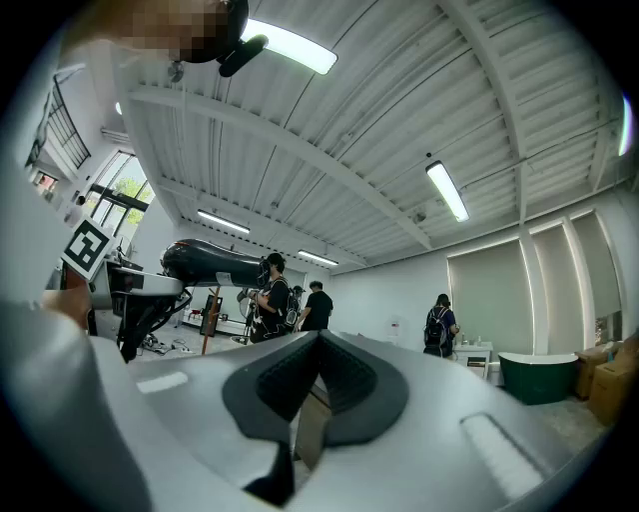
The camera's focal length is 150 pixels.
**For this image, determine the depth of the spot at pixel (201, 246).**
about 0.7 feet

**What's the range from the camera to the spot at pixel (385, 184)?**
about 6.2 feet

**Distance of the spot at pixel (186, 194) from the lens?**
about 7.6 feet

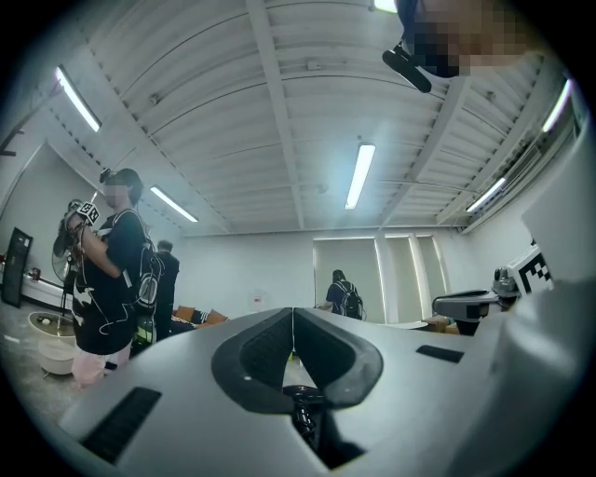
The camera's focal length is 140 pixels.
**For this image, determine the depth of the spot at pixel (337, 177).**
about 6.9 feet

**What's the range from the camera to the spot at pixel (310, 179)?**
about 7.1 feet

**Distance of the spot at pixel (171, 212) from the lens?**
about 9.5 feet

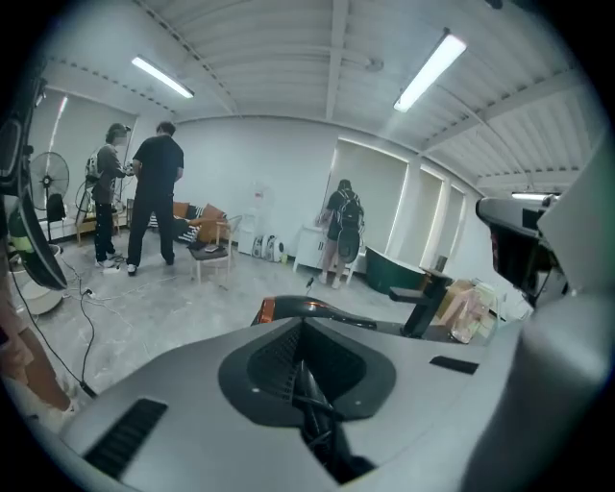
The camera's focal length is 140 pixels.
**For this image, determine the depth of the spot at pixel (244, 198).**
about 8.9 feet

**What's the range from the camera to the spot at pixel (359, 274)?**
about 9.7 feet

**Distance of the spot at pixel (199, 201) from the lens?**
about 9.0 feet

